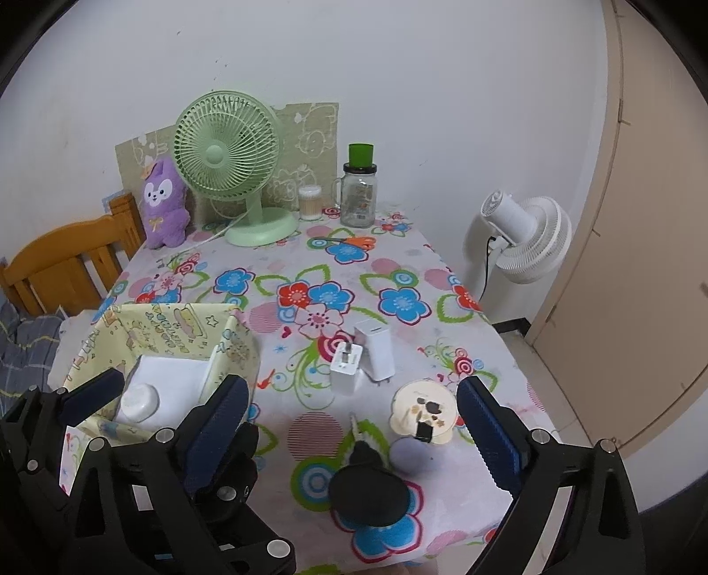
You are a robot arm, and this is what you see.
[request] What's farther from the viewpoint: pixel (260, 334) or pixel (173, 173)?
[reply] Pixel (173, 173)
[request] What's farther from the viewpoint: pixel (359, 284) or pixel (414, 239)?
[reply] Pixel (414, 239)
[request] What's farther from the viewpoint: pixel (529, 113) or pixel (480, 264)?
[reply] Pixel (480, 264)
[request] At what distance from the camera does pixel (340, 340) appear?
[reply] About 353 mm
